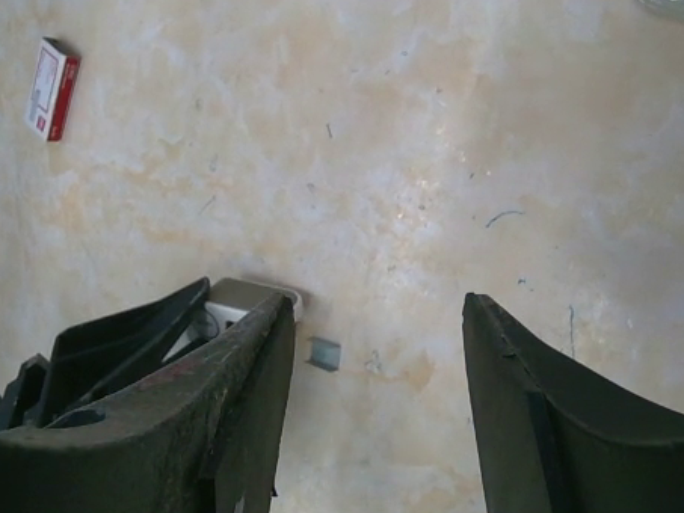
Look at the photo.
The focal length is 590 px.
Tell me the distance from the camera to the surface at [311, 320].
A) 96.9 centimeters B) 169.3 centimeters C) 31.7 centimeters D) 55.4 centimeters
C) 31.7 centimeters
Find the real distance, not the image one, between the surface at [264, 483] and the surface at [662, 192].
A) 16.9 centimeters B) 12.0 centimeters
A) 16.9 centimeters
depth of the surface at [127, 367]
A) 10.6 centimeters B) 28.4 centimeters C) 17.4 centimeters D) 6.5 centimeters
B) 28.4 centimeters
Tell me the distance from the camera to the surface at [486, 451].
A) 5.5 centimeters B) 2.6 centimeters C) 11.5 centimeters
C) 11.5 centimeters
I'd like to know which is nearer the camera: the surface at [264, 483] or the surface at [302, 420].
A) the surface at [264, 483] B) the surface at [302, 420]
A) the surface at [264, 483]
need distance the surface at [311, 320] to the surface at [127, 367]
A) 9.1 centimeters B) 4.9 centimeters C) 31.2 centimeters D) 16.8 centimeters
A) 9.1 centimeters
